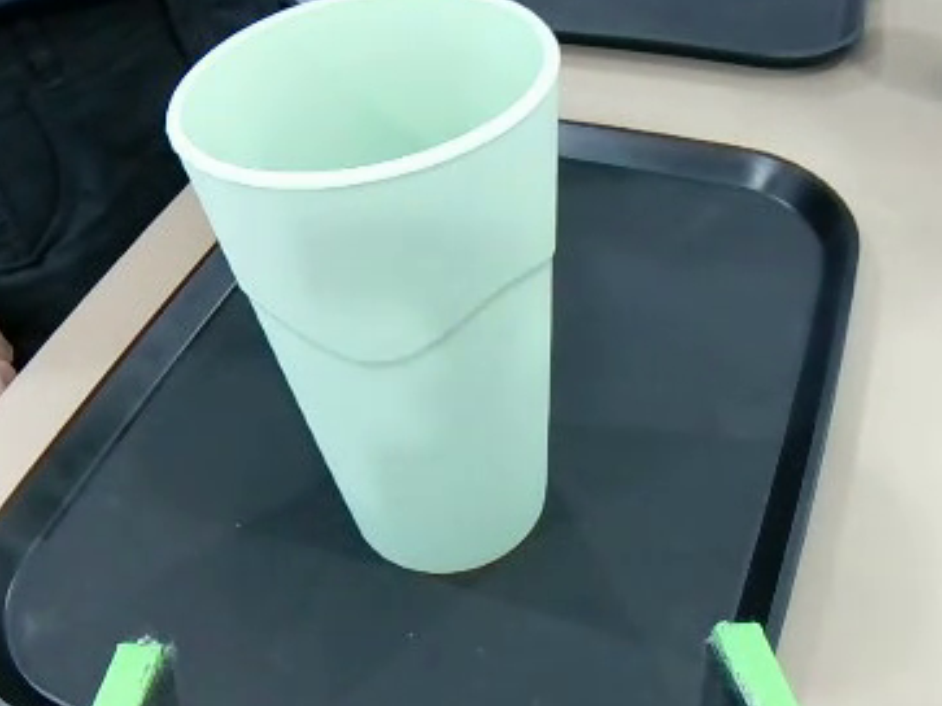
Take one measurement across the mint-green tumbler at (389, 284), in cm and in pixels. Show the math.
Actual size ≈ 7.3 cm
Edges: (270, 342), (553, 206)
Size in pixels = √((553 - 270)² + (342 - 206)²) = 314 px
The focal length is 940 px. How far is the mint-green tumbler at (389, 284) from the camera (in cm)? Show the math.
Depth = focal length × actual size / size in pixels = 940 × 7.3 / 314 = 21.9 cm
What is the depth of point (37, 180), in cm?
48.3
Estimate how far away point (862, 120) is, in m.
0.434
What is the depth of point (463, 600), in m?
0.289
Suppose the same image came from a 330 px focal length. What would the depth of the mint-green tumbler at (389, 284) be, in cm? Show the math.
Depth = focal length × actual size / size in pixels = 330 × 7.3 / 314 = 7.7 cm
